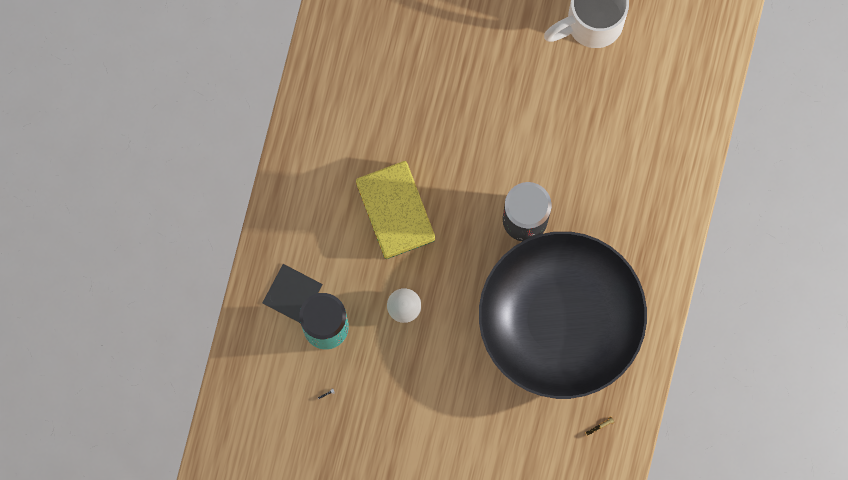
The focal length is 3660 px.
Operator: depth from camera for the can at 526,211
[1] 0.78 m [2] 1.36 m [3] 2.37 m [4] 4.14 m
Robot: [4]
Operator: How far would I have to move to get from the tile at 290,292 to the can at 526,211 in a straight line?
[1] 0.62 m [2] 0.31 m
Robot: [2]
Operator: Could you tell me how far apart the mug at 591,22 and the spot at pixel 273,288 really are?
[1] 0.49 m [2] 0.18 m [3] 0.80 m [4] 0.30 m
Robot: [1]
